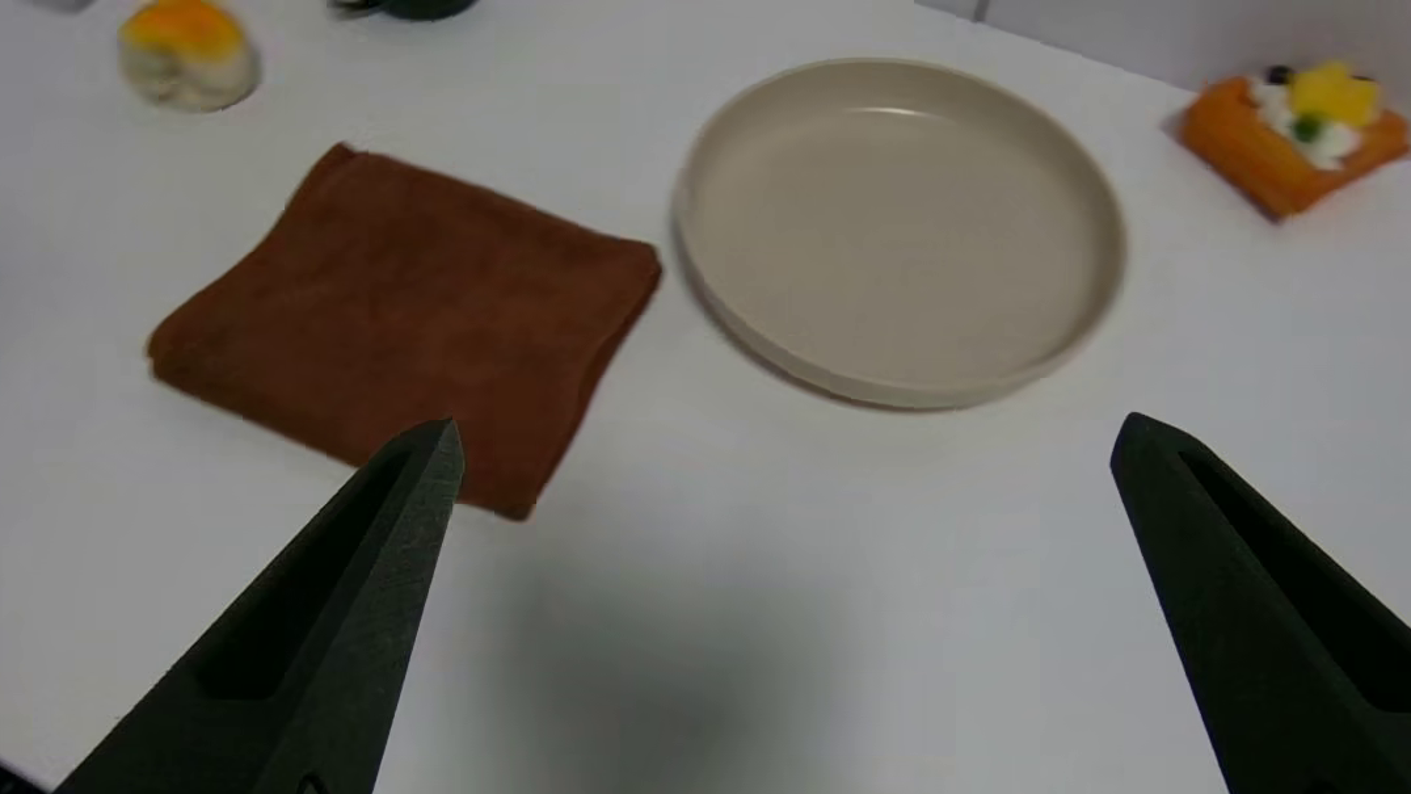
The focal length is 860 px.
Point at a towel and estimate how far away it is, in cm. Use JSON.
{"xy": [426, 303], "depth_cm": 38.8}
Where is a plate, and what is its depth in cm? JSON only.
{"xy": [898, 218], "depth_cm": 44.5}
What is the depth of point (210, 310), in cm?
37.9
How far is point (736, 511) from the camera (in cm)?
35.8
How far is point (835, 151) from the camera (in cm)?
46.6
